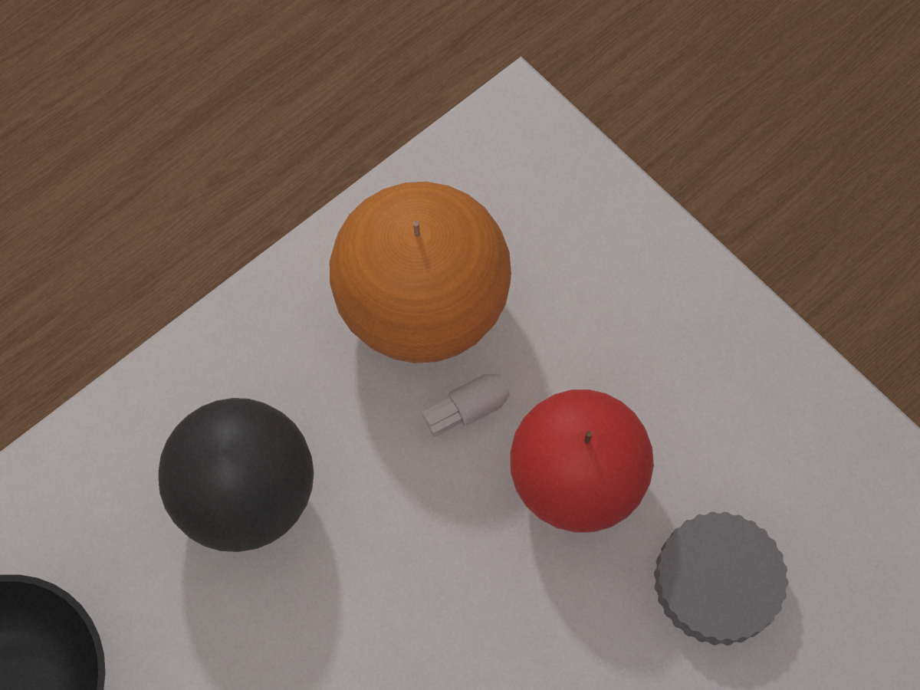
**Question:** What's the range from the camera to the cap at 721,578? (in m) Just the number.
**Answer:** 0.54

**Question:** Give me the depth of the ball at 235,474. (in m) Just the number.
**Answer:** 0.51

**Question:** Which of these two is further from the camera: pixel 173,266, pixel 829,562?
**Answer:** pixel 173,266

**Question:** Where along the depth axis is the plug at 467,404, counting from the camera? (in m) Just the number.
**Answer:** 0.58

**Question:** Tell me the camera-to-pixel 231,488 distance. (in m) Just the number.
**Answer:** 0.51

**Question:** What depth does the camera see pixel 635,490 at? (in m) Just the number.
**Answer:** 0.53

